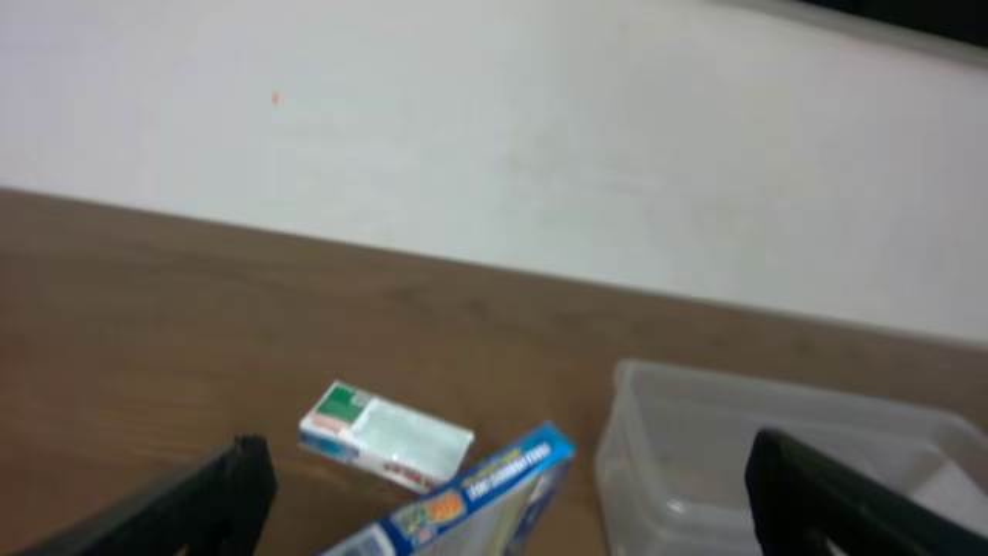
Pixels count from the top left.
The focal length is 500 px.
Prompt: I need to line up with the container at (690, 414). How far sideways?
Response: Approximately 15.3 centimeters to the right.

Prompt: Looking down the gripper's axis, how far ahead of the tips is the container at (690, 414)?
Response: 23.9 centimeters in the pointing direction.

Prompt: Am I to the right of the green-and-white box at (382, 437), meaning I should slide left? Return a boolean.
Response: true

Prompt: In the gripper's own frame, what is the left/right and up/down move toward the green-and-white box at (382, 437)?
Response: It's 8.5 centimeters to the left and 19.3 centimeters down.

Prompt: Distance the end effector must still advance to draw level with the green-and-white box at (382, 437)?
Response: The green-and-white box at (382, 437): 20.7 centimeters.

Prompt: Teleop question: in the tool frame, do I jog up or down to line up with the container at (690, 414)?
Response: For pointing at the container at (690, 414), the required vertical shift in the tool frame is down.

